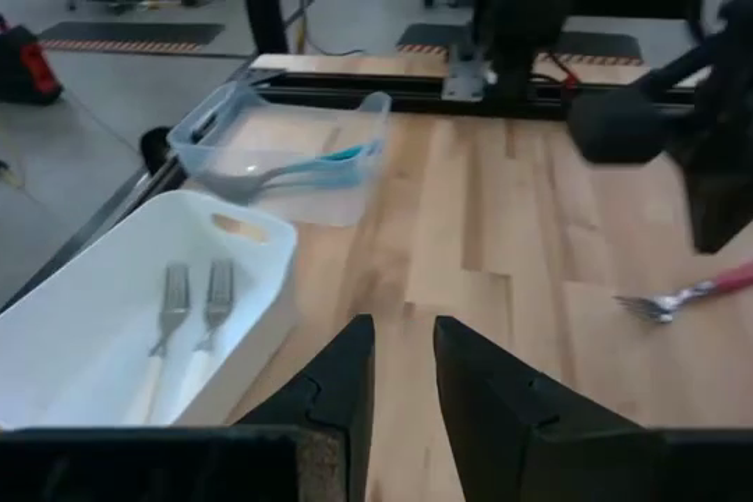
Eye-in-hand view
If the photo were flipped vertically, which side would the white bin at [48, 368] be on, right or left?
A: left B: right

A

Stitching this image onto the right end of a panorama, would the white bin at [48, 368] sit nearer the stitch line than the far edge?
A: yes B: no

A

